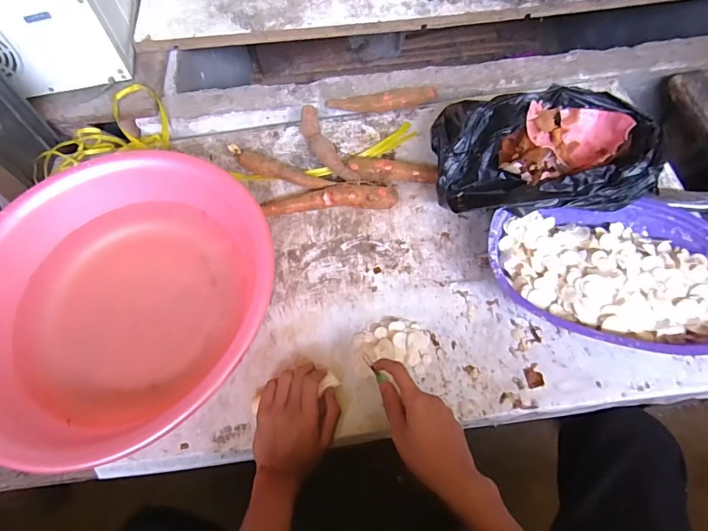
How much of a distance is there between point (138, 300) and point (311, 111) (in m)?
0.428

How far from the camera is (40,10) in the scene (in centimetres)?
66.0

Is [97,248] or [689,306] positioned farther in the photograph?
[97,248]

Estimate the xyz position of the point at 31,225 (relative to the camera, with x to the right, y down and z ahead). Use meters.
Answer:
(-0.466, -0.059, 0.589)

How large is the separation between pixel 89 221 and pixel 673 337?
31.94 inches

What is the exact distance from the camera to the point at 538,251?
1.978ft

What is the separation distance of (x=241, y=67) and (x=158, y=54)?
62.2 cm

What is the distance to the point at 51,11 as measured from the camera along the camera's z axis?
2.188ft

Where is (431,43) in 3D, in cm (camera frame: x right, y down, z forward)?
(29.9, -86.4, 165.2)

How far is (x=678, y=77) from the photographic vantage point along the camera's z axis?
30.68 inches

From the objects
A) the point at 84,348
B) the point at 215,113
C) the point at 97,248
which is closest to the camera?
the point at 84,348

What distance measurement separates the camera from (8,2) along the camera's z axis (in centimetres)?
64.5

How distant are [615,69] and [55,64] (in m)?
1.044

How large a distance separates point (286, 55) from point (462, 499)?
62.42 inches

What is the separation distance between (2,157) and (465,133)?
2.326 ft

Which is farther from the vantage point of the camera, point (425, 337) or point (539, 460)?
point (539, 460)

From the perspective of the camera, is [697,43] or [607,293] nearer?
[607,293]

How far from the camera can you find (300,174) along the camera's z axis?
0.703 metres

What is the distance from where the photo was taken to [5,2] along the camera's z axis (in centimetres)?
64.5

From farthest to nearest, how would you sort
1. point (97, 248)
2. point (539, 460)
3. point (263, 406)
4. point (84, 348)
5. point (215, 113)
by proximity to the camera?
point (539, 460) > point (215, 113) > point (97, 248) > point (84, 348) > point (263, 406)

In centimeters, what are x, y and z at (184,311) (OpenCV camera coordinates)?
(-24.8, 6.6, 61.5)

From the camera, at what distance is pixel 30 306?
0.588 m

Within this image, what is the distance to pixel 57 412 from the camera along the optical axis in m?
0.526
